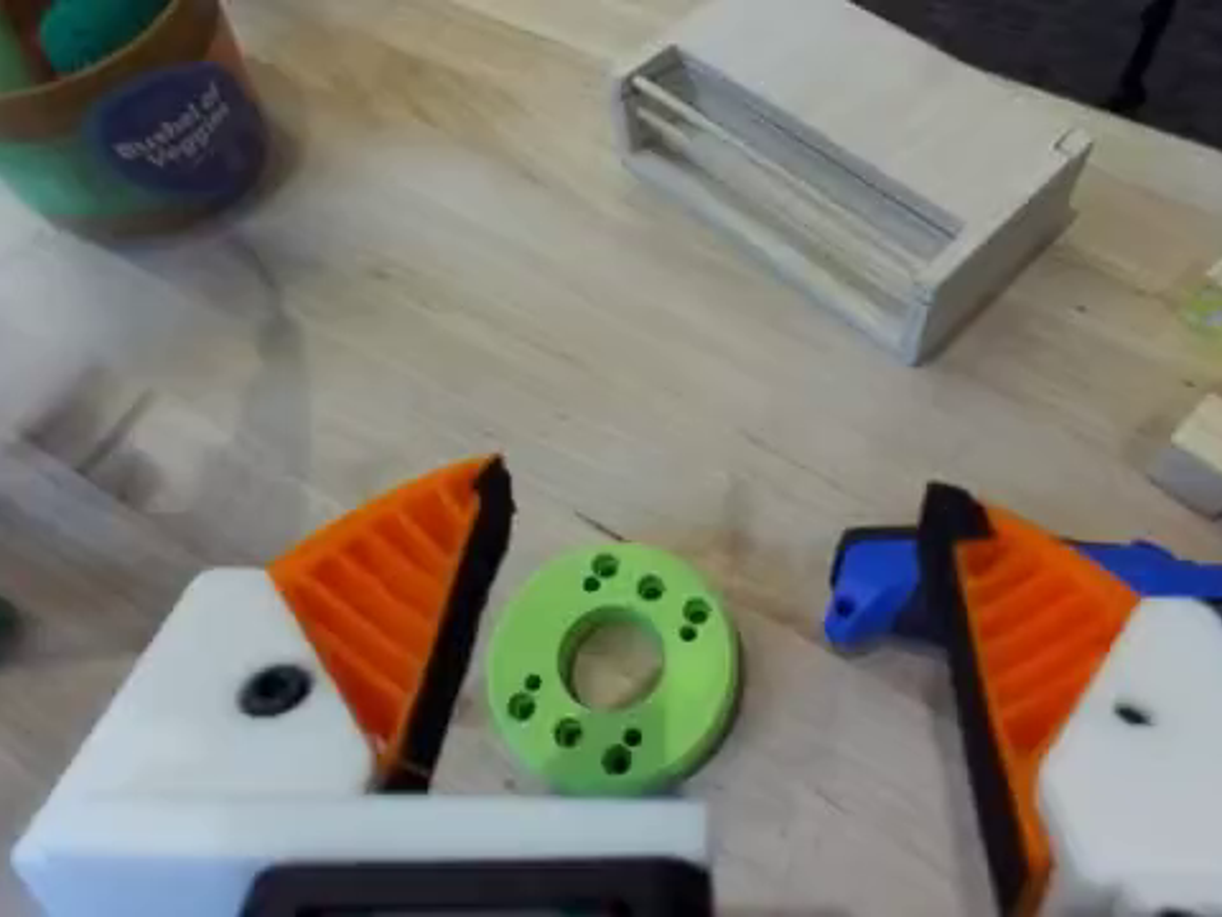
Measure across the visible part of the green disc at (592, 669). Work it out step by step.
Real span: about 8.7 cm
Edge pixels: (487, 669), (737, 669)
Apparent span = 737 - 487 = 250 px
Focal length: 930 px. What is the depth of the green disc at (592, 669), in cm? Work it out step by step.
Distance from the camera = focal length * real span / apparent span = 930 * 8.7 / 250 = 32.4 cm
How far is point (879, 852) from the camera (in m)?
0.310
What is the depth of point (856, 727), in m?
0.330
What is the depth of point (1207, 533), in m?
0.358
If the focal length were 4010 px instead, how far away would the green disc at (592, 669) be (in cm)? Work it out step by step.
Distance from the camera = focal length * real span / apparent span = 4010 * 8.7 / 250 = 139.5 cm
